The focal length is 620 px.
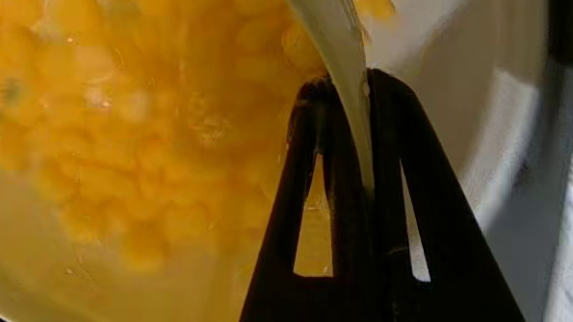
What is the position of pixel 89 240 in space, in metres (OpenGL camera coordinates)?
(-0.065, -0.026, -0.206)

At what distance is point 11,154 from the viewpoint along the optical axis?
7.85 inches

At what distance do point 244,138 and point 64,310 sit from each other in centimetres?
9.1

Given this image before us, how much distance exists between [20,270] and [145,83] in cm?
8.0

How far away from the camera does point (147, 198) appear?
19.3 cm

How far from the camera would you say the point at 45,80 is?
0.189 m

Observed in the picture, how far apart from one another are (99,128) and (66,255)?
48 mm

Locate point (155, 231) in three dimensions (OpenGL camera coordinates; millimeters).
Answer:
(-41, -22, -196)

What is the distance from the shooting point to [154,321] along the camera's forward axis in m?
0.203

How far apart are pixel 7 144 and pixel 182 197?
0.202ft

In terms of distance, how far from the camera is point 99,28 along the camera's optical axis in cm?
17.6

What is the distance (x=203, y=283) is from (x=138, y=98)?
0.060 meters

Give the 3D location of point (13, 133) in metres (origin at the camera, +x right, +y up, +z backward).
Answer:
(-0.087, 0.009, -0.198)

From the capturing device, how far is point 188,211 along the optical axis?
188 mm

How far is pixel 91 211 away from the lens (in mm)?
203

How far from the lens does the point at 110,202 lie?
0.653 feet

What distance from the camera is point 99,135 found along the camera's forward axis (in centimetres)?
19.0
